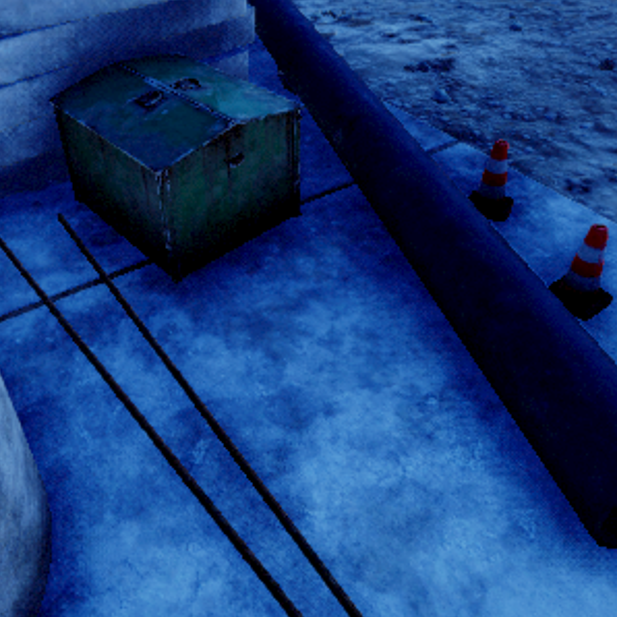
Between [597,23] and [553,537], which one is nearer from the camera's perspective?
[553,537]

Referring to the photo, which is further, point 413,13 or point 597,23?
point 413,13

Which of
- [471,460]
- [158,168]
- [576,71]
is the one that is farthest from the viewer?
[576,71]

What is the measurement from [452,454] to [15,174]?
357cm

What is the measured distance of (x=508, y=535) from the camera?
2.97m

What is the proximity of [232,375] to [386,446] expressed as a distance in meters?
0.84

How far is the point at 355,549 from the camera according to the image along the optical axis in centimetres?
288

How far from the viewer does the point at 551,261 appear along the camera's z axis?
13.9 feet

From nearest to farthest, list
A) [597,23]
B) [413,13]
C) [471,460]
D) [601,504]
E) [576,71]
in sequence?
[601,504] → [471,460] → [576,71] → [597,23] → [413,13]

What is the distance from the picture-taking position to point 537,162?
5140mm

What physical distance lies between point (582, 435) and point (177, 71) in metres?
3.20

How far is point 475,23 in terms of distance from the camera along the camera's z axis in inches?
275

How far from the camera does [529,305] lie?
3.25 m

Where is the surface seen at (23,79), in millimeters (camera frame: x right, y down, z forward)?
(-1975, -1590, 4197)

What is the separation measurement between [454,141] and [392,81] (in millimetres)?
1120

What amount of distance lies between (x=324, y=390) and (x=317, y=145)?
2471 mm

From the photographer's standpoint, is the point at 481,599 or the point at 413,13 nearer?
the point at 481,599

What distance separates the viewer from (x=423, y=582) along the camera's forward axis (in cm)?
281

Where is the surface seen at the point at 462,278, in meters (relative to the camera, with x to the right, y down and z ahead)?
(0.74, -0.17, 3.49)

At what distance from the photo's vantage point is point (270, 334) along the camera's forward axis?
12.3ft

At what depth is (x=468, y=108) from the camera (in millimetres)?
5741

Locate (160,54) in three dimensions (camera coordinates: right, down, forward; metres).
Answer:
(-1.09, -1.87, 4.56)

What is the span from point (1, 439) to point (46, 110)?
3.01 m
